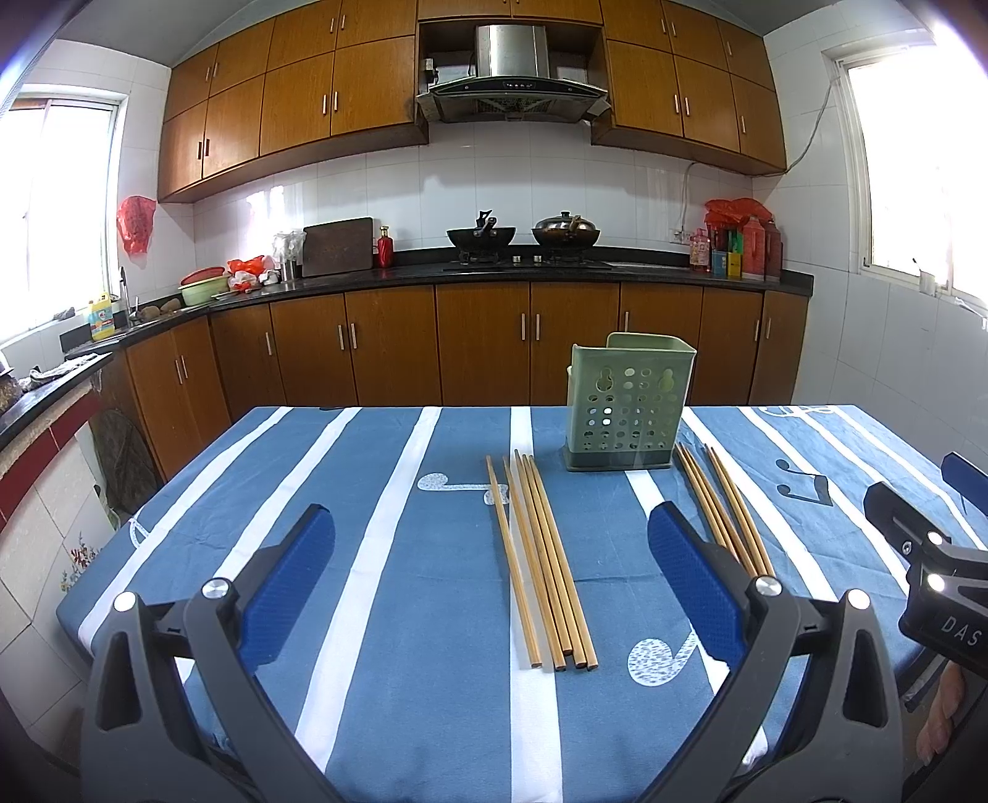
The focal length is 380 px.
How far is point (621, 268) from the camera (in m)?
1.570
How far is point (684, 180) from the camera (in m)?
1.742
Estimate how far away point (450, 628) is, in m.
0.232
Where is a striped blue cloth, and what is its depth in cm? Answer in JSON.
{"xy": [402, 679], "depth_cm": 19.1}
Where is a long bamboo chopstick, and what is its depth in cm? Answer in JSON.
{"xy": [516, 495], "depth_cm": 37.4}
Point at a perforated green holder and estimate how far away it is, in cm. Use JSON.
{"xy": [625, 397], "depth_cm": 37.9}
